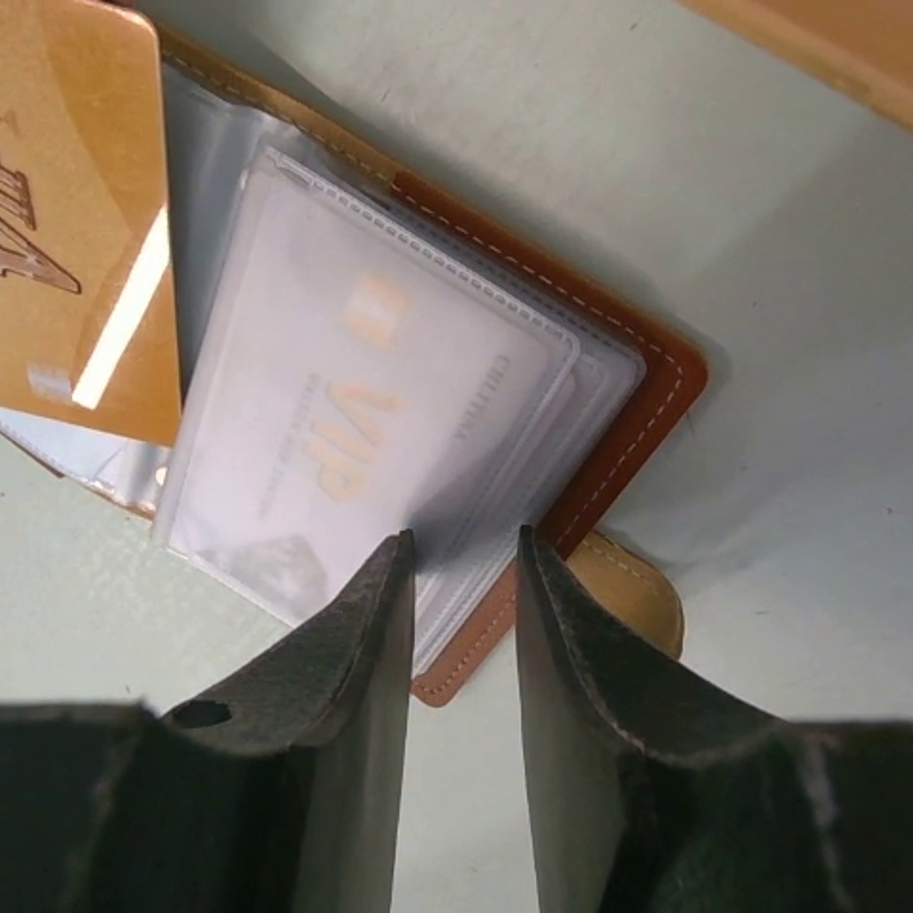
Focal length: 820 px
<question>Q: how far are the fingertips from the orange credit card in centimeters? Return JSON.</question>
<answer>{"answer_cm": 10.1}</answer>
